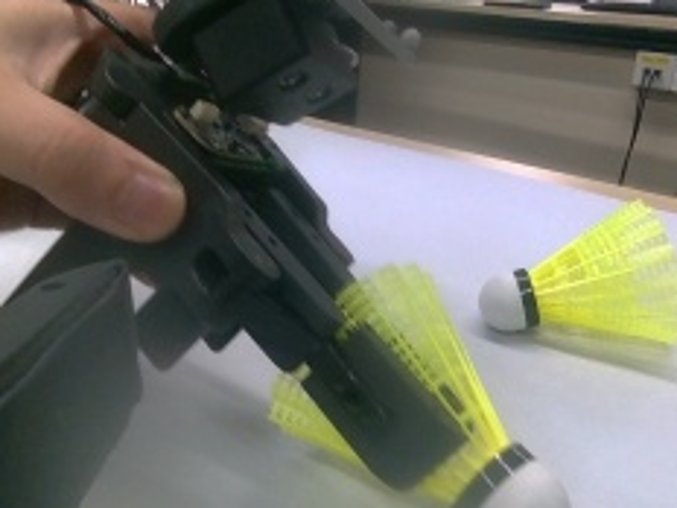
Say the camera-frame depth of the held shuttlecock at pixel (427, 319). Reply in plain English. The photo places the held shuttlecock at pixel (427, 319) at a depth of 182 mm.
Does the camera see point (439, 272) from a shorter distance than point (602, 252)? no
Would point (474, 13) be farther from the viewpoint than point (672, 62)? yes
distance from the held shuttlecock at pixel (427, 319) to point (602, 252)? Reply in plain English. The real-world distance between the held shuttlecock at pixel (427, 319) and point (602, 252) is approximately 123 mm.
